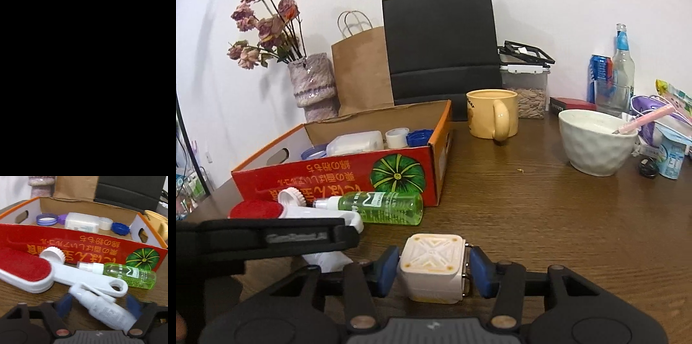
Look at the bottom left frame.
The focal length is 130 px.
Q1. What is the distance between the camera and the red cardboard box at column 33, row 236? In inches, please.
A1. Around 7.6 inches.

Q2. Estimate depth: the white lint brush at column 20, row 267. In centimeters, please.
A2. Around 16.8 centimeters.

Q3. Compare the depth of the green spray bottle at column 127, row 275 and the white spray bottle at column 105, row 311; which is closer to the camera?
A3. The white spray bottle.

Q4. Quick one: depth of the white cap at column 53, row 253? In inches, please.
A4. Around 7.3 inches.

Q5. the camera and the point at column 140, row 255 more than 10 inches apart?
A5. No.

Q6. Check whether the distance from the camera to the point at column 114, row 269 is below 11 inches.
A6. Yes.

